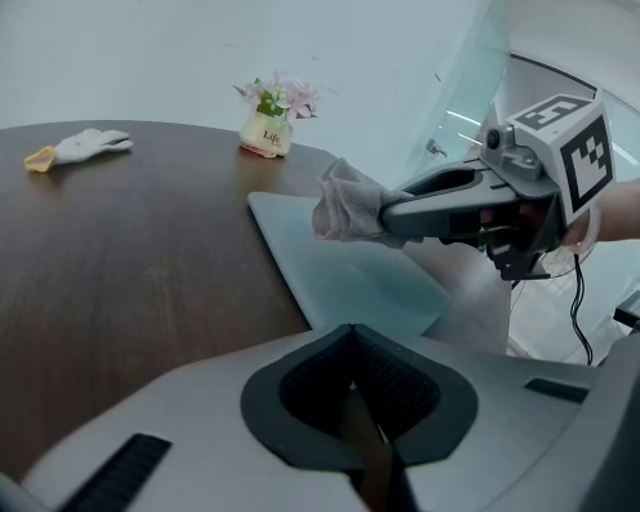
Q: Could you check which is nearer to the camera, the cloth at 349,203 or the notebook at 355,276?
A: The cloth.
Q: What's the camera's distance to the spot at 330,65 in centimetres?
A: Approx. 52.7cm.
Q: Of the two, the spot at 312,130 and the spot at 241,80, which is closest to the camera?
A: The spot at 241,80.
Q: How far does the spot at 252,262 lie from the point of view of this shot in centimetres?
A: Approx. 16.9cm.
Q: What is the depth value of the spot at 465,253 in centimetres?
A: Approx. 34.3cm.
Q: What's the camera's distance to the spot at 189,146 in centimetres?
A: Approx. 33.3cm.
Q: I'd like to know the distance between the notebook at 355,276 and the cloth at 349,203. Answer in centimetres.
A: Approx. 6.6cm.
